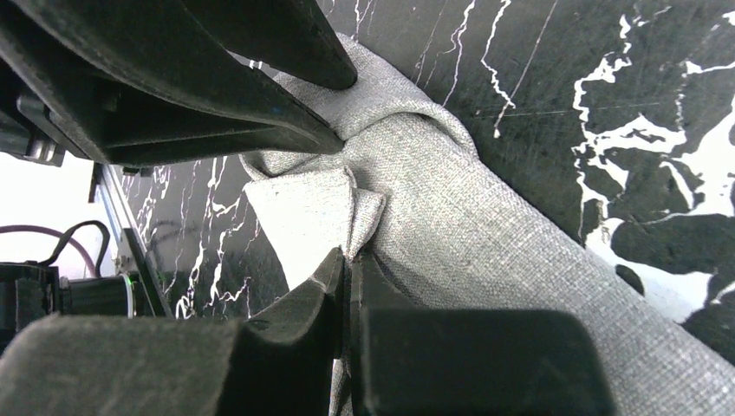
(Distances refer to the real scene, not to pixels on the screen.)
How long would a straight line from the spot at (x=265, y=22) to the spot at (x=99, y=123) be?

roughly 57 mm

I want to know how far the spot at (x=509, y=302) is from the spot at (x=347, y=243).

roughly 58 mm

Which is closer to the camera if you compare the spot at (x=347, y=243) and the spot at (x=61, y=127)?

the spot at (x=61, y=127)

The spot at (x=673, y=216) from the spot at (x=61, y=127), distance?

roughly 148 mm

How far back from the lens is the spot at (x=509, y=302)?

roughly 106 mm

